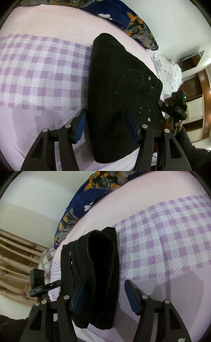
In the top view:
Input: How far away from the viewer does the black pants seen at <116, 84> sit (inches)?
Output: About 5.6 inches.
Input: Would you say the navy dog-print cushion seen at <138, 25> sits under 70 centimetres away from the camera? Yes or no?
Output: Yes.
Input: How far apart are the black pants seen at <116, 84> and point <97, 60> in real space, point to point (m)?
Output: About 0.055 metres.
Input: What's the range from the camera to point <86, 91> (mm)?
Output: About 136 millimetres.
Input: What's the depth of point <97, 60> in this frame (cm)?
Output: About 14.1 centimetres.
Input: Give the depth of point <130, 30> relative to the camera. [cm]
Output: About 34.7 centimetres.
